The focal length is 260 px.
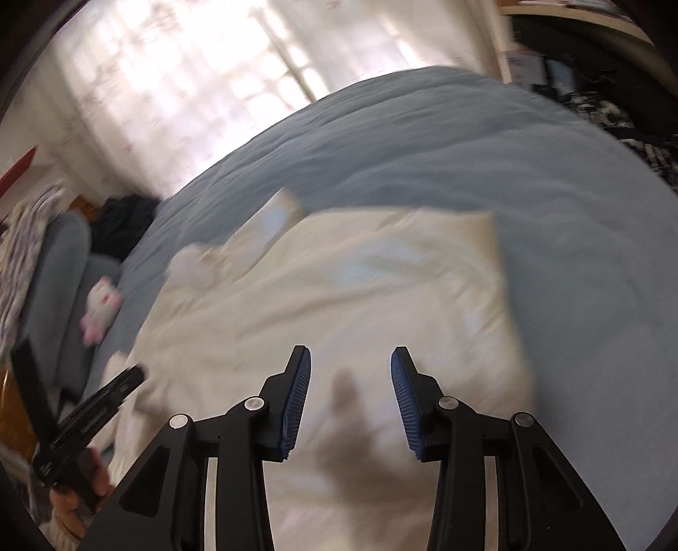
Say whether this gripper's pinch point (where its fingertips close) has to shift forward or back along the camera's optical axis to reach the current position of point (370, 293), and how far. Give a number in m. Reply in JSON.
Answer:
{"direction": "forward", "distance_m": 0.088}

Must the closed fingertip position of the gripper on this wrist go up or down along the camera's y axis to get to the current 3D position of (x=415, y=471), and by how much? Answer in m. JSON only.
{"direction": "down", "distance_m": 0.074}

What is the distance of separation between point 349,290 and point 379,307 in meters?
0.034

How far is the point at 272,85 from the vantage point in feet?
3.367

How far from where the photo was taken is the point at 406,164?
1.305 ft

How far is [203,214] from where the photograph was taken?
609 millimetres

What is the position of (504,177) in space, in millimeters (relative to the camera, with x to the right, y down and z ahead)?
(228, -156, 302)

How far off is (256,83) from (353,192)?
1.182 metres

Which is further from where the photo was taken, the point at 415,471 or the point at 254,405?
the point at 415,471

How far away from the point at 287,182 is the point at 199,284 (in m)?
0.280

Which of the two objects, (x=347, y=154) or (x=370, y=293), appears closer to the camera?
(x=370, y=293)

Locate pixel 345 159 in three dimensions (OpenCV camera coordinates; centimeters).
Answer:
(0.1, -25.1, 47.9)

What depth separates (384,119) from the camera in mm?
537

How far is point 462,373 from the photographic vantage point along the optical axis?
0.496 ft

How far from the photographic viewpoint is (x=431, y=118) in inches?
18.58

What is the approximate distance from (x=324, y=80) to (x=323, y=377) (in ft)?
4.604

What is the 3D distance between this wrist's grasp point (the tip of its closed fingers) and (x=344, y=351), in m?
0.066

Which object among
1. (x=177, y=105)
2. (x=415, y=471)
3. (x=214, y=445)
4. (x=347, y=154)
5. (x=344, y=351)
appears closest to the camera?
(x=214, y=445)

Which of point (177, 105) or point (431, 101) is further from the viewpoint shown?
point (177, 105)

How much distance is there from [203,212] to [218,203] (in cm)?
5.9

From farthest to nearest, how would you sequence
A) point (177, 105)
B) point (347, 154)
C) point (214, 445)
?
point (177, 105), point (347, 154), point (214, 445)

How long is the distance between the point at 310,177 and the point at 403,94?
441mm

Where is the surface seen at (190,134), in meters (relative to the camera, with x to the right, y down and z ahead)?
(-0.881, -0.859, 1.118)

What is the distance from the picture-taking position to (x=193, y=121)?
106.9 centimetres

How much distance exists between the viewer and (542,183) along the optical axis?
271 mm

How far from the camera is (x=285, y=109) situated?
44.41 inches

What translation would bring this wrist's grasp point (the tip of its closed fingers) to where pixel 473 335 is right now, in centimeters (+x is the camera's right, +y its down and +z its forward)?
(8.7, -0.2, 3.5)
